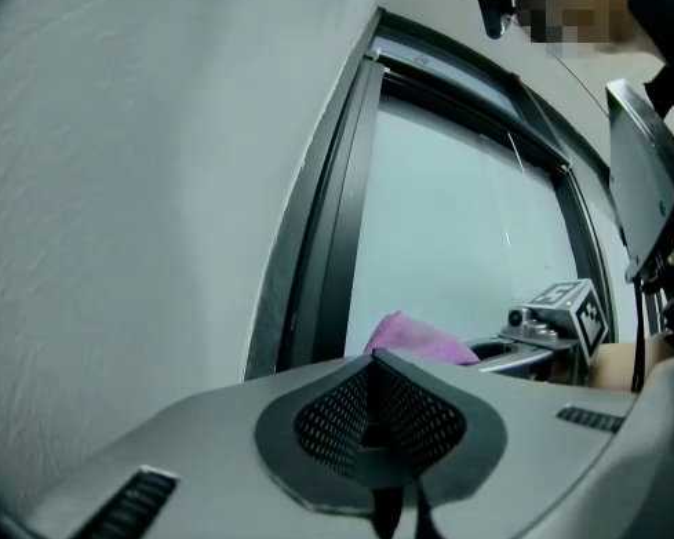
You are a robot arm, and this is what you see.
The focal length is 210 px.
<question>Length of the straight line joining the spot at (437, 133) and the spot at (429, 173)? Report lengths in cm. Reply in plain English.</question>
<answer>The spot at (437, 133) and the spot at (429, 173) sit about 17.8 cm from each other.</answer>
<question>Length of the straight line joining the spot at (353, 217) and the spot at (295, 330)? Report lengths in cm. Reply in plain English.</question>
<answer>The spot at (353, 217) and the spot at (295, 330) sit about 16.4 cm from each other.</answer>
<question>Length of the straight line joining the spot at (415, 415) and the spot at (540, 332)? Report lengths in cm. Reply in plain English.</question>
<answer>The spot at (415, 415) and the spot at (540, 332) sit about 16.8 cm from each other.</answer>
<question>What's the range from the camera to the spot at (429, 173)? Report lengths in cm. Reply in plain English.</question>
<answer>The distance from the camera to the spot at (429, 173) is 41.2 cm.</answer>
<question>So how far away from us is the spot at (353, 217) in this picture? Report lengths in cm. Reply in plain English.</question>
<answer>The z-distance from the camera to the spot at (353, 217) is 28.0 cm.</answer>
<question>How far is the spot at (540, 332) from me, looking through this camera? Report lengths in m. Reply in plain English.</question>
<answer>In this image, the depth of the spot at (540, 332) is roughly 0.136 m.</answer>
